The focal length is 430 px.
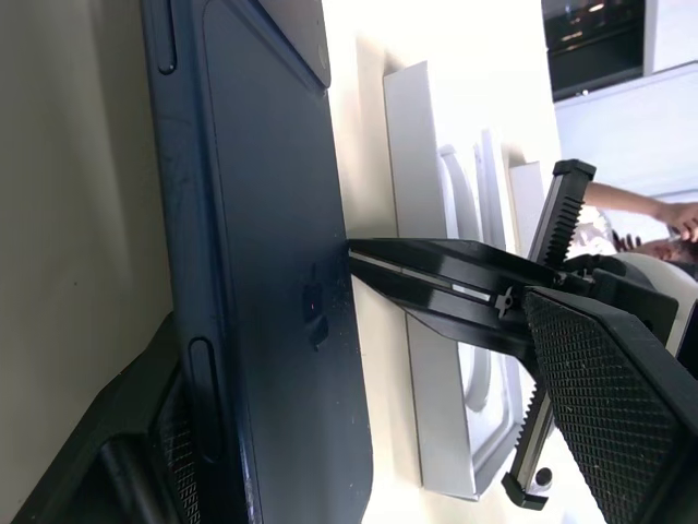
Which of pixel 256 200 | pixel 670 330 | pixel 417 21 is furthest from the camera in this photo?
pixel 417 21

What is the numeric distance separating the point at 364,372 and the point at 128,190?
97mm

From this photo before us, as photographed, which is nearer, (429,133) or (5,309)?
(5,309)

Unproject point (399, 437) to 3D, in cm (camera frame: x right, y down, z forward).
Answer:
(2.0, 6.8, 16.8)

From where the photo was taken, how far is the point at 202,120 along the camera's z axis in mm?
65

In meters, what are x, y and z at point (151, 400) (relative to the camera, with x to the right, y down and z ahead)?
(-0.028, 0.019, 0.061)

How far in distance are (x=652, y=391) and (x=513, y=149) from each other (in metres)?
0.342

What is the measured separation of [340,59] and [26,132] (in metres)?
0.113

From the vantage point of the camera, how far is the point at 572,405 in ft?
0.264

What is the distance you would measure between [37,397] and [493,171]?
0.240m

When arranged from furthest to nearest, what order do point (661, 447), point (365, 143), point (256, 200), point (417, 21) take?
point (417, 21) → point (365, 143) → point (256, 200) → point (661, 447)

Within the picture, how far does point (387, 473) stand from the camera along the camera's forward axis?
0.159 meters

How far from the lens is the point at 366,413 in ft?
0.431

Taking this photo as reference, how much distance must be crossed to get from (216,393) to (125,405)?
0.041 feet

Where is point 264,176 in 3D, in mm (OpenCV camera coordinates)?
(-17, -17, 83)

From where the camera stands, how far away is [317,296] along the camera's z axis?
0.108m

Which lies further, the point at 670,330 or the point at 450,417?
the point at 450,417

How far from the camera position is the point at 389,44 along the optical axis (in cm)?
19.3

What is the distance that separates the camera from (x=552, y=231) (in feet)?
0.539

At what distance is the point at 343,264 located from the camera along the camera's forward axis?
12.6cm

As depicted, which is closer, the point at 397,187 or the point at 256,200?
the point at 256,200

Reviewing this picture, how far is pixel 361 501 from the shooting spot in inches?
4.90

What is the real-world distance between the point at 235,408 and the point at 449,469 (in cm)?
13.9
